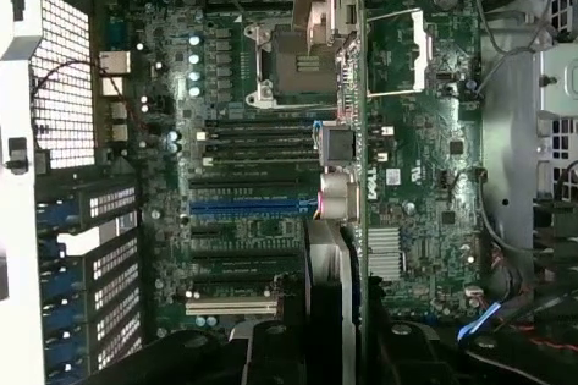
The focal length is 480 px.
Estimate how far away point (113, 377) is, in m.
0.09
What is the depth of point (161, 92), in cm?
39.5
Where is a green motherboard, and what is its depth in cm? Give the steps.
Position in the image: (227, 91)
Endpoints: (122, 147), (480, 133)
Span in the image = √((480 - 122)² + (147 - 133)²) = 358 px
Actual span ≈ 29.5 cm
Depth = focal length × actual span / span in the image = 480 × 29.5 / 358 = 39.6 cm
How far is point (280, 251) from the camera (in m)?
0.40
